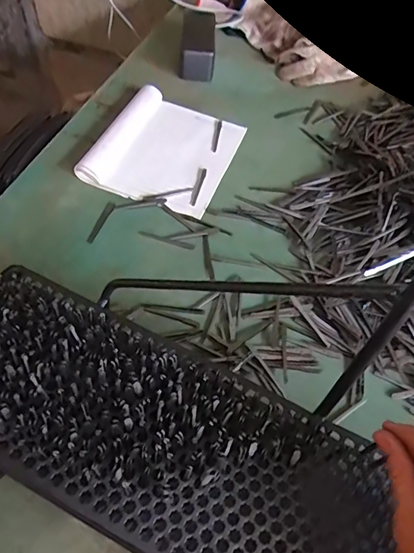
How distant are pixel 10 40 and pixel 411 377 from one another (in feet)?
4.547

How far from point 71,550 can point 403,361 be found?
0.345 m

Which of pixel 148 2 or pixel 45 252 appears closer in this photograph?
pixel 45 252

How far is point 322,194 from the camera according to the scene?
586 mm

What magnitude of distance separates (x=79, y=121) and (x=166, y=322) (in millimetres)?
346

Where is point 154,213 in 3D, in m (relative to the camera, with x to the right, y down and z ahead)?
(-0.064, -0.077, 0.549)

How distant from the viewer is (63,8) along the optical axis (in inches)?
46.66

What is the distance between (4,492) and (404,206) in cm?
50.9

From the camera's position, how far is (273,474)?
0.324m

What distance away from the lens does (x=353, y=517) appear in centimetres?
31.5

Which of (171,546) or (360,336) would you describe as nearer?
(171,546)

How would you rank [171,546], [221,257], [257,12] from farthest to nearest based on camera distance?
1. [257,12]
2. [221,257]
3. [171,546]

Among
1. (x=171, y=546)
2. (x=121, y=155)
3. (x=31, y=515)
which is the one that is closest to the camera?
(x=171, y=546)

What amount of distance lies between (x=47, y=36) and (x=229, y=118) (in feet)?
2.847

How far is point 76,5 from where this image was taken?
45.93 inches

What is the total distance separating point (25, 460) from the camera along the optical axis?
1.021ft

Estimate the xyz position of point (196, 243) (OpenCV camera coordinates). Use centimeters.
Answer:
(-1.2, -3.8, 52.7)

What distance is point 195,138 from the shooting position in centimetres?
63.7

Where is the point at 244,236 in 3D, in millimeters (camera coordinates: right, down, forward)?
(45, -49, 545)

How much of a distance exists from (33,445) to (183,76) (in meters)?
0.597

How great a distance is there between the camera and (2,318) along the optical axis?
36.1cm

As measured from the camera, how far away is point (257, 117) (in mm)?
687
